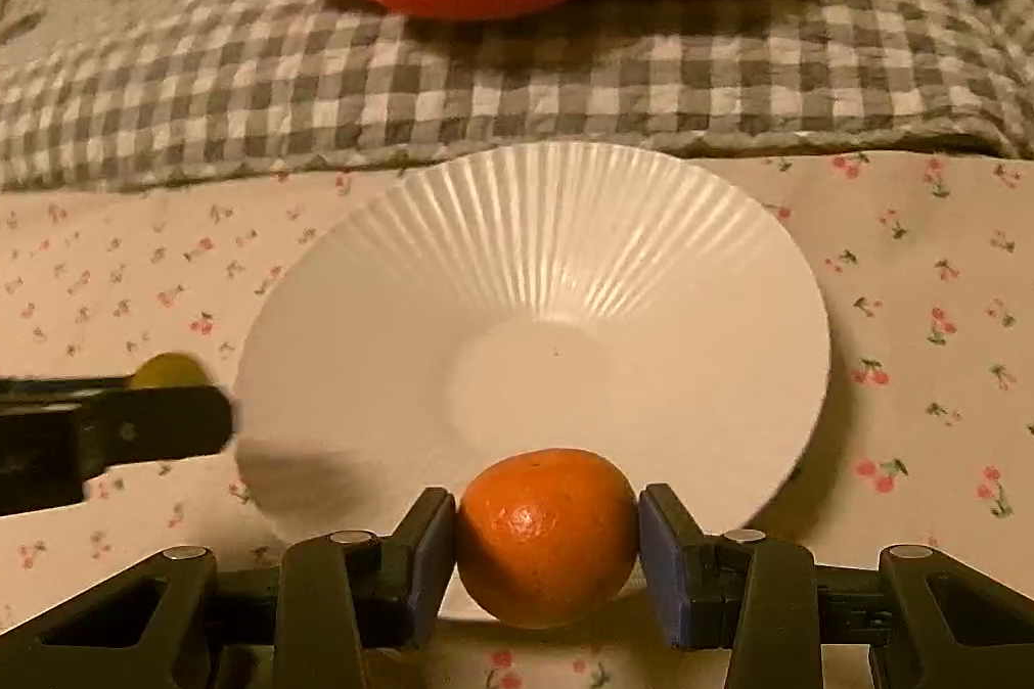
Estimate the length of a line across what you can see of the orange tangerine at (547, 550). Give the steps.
Real size ≈ 3.2 cm
Opposite edges: (547, 450), (547, 629)
Size in the image = 629 - 450 = 179 px
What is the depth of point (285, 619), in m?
0.074
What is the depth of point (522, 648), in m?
0.225
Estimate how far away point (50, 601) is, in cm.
25.5
